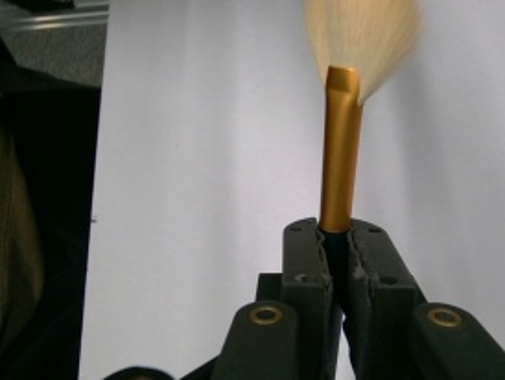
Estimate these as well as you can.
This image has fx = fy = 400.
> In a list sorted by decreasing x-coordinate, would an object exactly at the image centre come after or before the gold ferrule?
After.
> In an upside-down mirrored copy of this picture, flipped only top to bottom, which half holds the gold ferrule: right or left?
Right.
